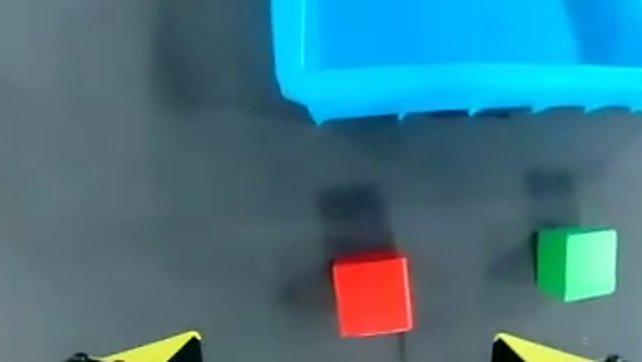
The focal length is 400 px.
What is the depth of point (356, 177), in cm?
18.2
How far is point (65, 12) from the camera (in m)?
0.190
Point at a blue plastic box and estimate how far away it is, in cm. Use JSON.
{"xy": [497, 86], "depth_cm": 11.3}
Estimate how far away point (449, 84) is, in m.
0.113
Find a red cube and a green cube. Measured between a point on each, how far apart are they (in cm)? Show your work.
Red cube: at (372, 292), depth: about 15.2 cm
Green cube: at (574, 260), depth: about 15.0 cm
Gap across the image: about 8.9 cm
Depth gap = 15.2 - 15.0 = 0.2 cm
Distance = sqrt(gap across the image^2 + depth gap^2) = sqrt(8.9^2 + 0.2^2) = 8.9 cm
